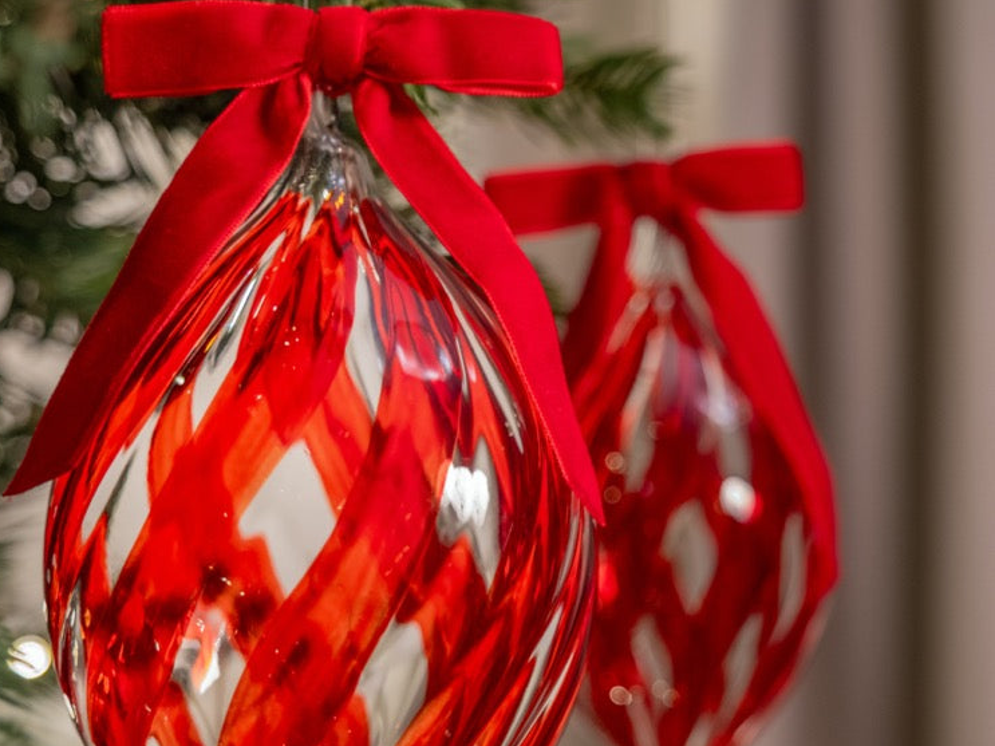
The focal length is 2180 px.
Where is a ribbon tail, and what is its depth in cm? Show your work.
Location: (481, 261)
Endpoints: (371, 79), (601, 518)
Size in the image = sqrt((601 - 371)^2 + (518 - 79)^2) = 496 px
Real size ≈ 7.2 cm
Distance = focal length * real size / size in the image = 2180 * 7.2 / 496 = 31.6 cm
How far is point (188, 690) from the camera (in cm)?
29.6
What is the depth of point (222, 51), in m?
0.322
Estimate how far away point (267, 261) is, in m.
0.307
